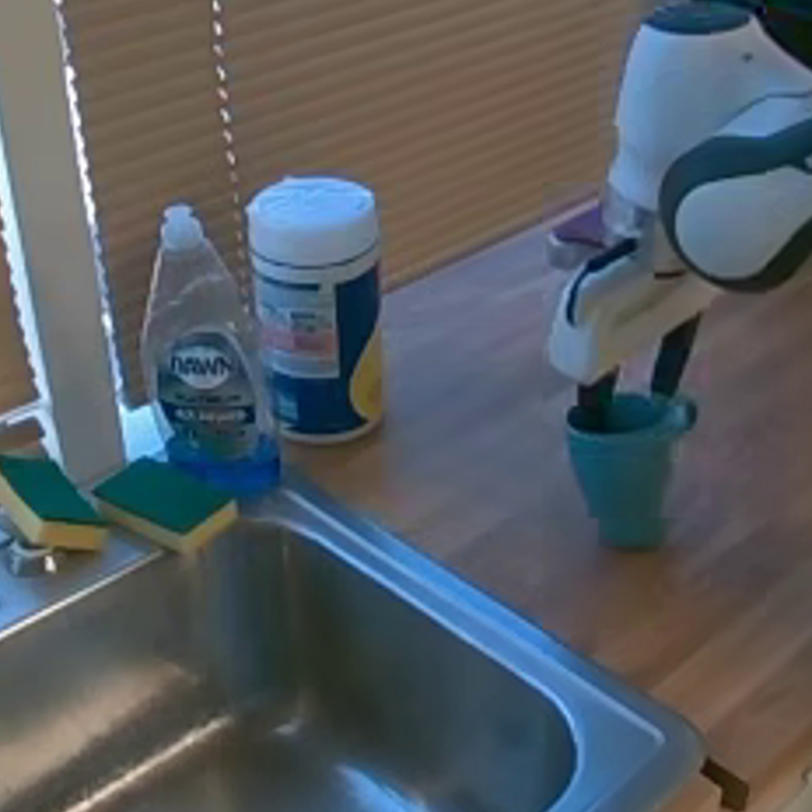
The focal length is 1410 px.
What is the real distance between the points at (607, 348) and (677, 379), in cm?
15.0
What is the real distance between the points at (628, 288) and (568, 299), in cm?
4.7
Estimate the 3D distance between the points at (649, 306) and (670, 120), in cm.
15.2
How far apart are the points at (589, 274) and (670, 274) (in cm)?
7.4
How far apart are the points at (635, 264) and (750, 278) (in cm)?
15.6
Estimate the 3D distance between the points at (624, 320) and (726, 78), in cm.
18.7
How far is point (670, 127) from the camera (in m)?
0.92
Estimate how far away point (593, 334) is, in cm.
96.9
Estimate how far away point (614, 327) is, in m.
0.99
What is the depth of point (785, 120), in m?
0.85
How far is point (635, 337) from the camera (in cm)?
101.7
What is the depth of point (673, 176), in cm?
85.1
